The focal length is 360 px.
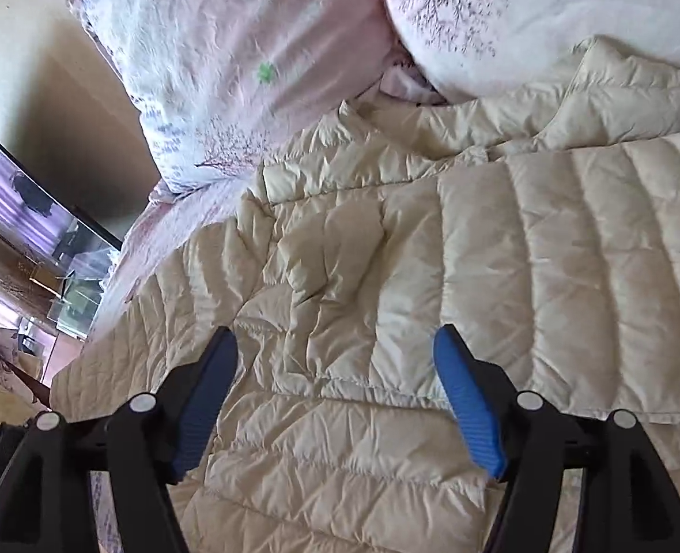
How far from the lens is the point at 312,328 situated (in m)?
0.227

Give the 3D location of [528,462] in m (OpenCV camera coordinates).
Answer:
(0.038, 0.039, 0.057)

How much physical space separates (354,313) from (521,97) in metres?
0.214

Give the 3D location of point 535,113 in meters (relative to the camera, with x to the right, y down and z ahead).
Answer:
(0.153, -0.122, 0.223)

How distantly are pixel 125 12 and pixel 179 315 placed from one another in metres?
0.379

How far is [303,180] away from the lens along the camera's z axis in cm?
32.8

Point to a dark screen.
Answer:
(27,190)

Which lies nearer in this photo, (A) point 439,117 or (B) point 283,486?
(B) point 283,486

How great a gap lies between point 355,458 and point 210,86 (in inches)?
15.53

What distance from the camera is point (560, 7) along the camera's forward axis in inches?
6.44

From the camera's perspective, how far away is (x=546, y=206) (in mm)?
175

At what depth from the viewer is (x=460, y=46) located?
0.806 feet

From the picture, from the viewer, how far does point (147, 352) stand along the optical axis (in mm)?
352

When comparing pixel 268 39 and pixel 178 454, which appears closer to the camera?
pixel 178 454

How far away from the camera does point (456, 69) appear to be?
269mm

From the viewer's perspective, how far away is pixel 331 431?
0.206m

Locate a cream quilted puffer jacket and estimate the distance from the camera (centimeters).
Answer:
(367, 444), 18.7 centimeters

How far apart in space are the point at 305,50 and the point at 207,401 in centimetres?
33.1

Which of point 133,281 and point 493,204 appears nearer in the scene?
point 493,204
